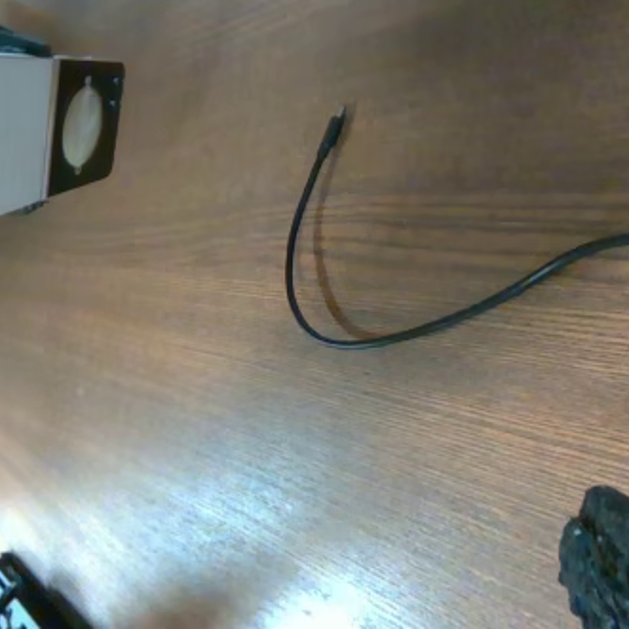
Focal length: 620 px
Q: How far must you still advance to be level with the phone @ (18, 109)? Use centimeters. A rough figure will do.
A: 21
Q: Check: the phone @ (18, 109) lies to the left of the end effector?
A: Yes.
